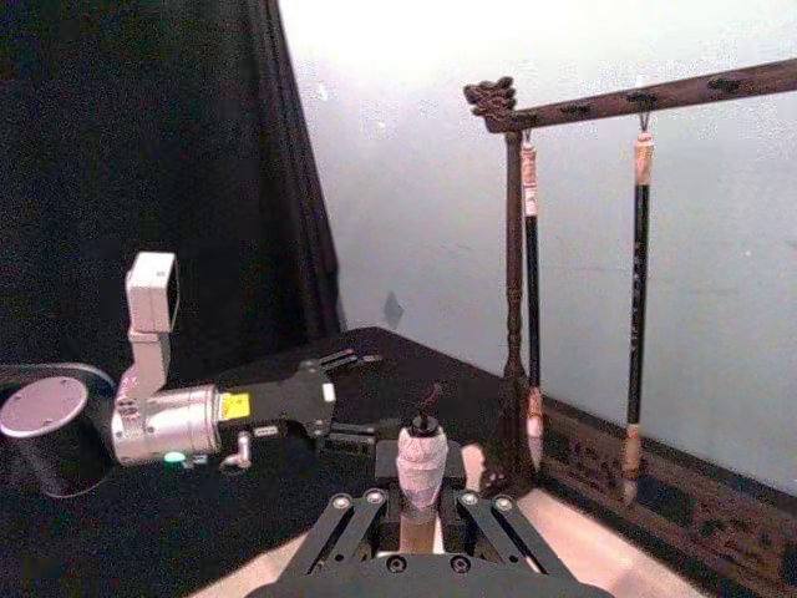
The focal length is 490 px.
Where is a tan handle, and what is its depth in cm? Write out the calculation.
Location: (643, 150)
Edges: (644, 132), (644, 185)
Span in pixels = 185 - 132 = 53 px
Physical span ≈ 2.9 cm
Depth = focal length · physical span / span in pixels = 490 · 2.9 / 53 = 26.8 cm
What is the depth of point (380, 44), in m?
0.734
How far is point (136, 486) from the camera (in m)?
0.547
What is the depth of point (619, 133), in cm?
47.0
